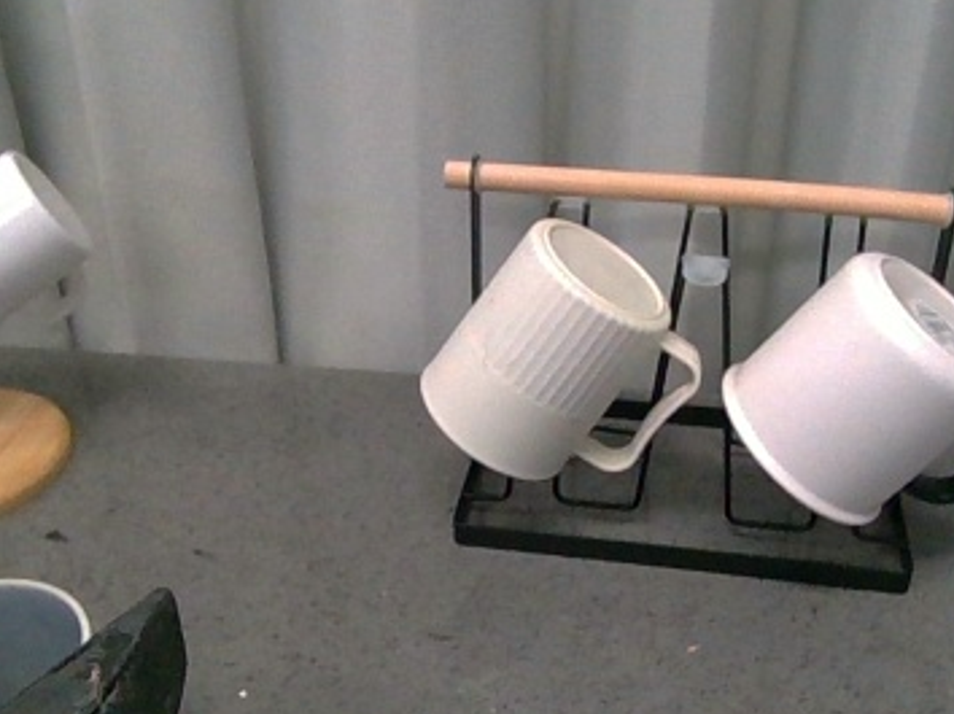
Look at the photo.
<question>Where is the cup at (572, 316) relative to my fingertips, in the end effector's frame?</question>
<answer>right: 1.4 cm, then down: 13.5 cm, then forward: 32.9 cm</answer>
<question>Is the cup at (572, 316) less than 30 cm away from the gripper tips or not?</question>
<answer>no</answer>
